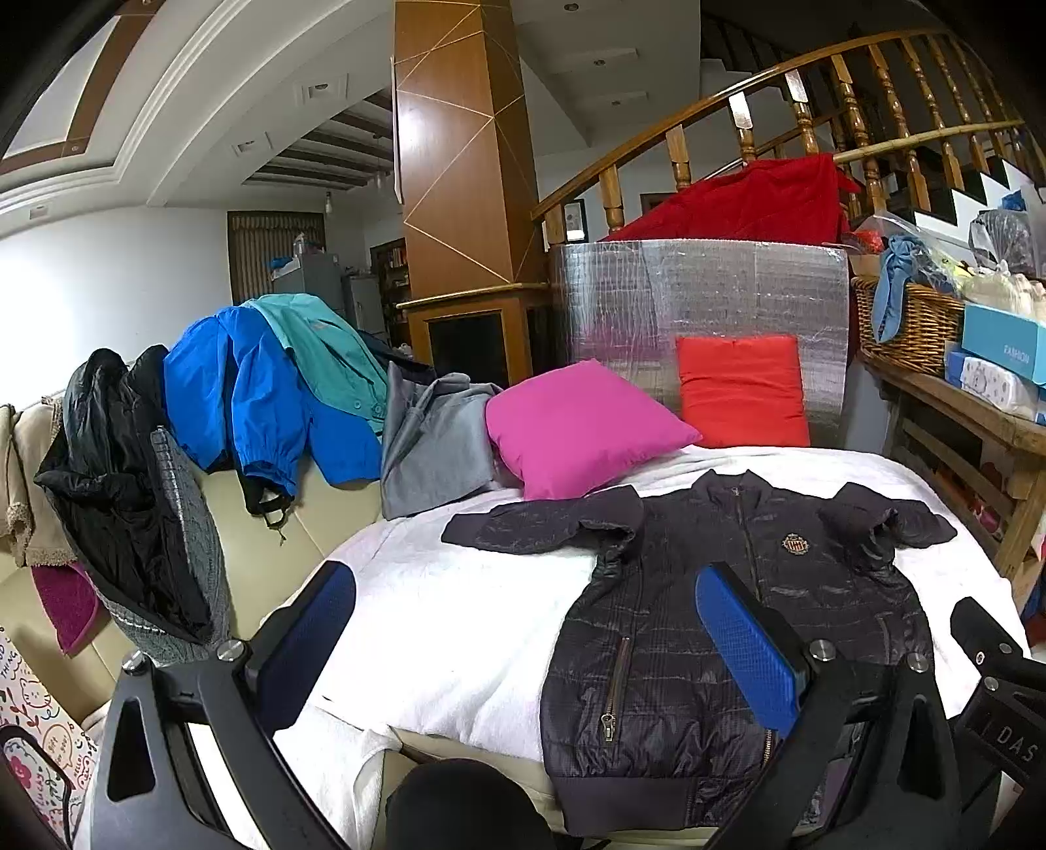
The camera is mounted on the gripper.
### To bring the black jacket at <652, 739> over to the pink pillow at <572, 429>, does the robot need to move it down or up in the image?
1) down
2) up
2)

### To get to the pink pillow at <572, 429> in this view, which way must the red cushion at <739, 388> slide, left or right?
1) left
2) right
1)

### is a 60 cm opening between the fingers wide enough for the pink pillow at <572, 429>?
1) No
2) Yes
2)

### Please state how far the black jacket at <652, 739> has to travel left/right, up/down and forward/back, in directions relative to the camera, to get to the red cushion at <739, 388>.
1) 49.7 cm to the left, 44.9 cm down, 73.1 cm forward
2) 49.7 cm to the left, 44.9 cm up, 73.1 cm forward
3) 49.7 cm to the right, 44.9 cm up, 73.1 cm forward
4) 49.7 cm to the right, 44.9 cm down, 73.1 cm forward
3)

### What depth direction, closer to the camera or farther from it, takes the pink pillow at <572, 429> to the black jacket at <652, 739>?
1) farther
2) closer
2)

